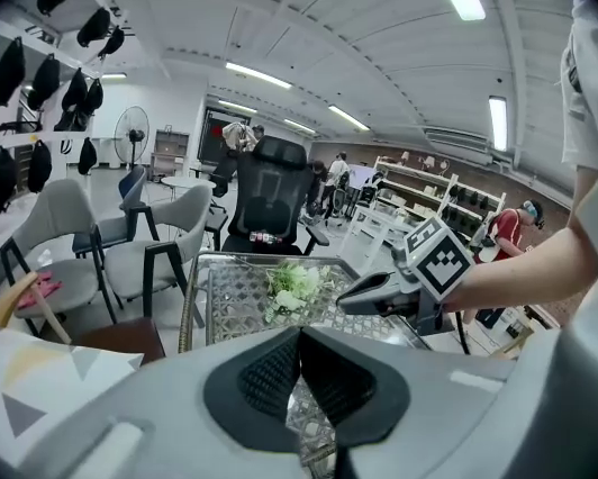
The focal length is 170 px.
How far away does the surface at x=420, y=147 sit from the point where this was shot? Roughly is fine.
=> 332 cm.
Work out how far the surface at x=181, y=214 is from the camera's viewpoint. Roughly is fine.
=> 85 cm.
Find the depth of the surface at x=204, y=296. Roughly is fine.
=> 40 cm.
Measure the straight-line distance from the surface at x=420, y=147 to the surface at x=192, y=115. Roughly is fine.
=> 571 cm.
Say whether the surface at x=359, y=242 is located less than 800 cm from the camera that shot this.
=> Yes.
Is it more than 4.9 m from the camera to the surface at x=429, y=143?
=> No.
